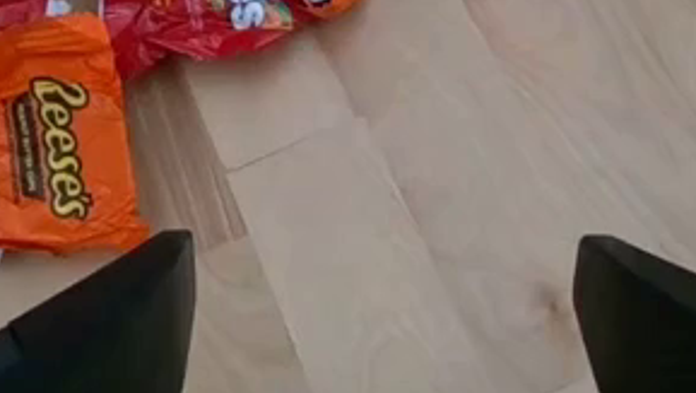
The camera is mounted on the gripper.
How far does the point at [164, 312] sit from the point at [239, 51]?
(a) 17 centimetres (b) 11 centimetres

a

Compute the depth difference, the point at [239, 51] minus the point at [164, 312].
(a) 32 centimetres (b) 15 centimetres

b

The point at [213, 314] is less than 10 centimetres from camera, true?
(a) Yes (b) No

b

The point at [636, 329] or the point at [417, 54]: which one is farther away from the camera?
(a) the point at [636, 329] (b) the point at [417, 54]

b

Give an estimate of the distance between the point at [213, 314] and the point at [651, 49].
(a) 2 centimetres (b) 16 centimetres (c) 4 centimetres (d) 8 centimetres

b

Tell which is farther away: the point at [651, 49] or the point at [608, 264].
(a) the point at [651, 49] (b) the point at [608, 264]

a

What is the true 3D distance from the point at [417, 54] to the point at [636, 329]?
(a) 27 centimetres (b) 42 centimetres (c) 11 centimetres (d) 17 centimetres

d

